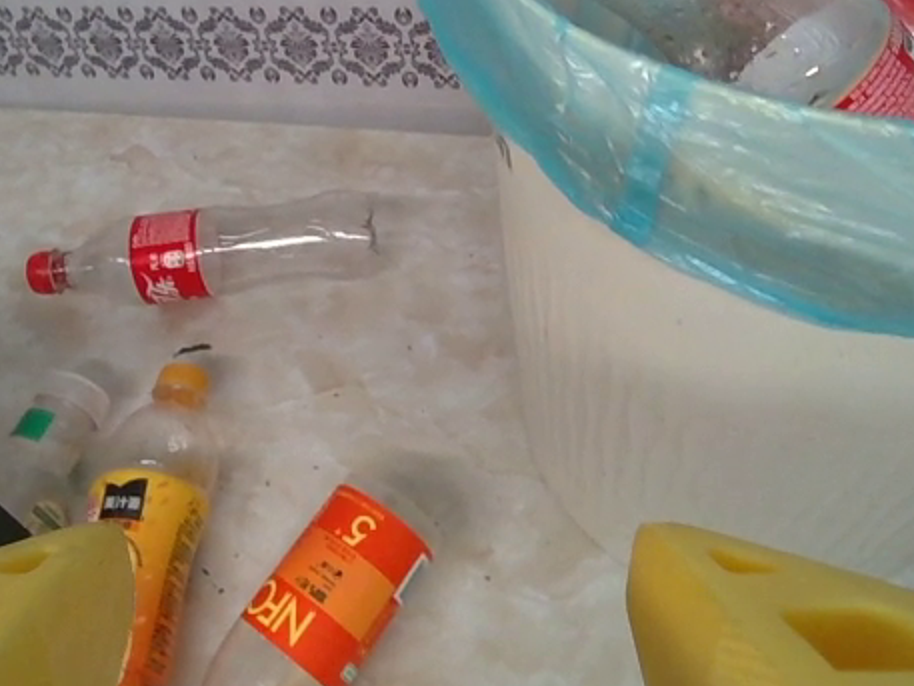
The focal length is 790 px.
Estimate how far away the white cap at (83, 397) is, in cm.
47.2
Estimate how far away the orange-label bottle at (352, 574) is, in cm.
33.3
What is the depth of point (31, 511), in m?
0.416
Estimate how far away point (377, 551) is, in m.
0.354
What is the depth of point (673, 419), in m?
0.269
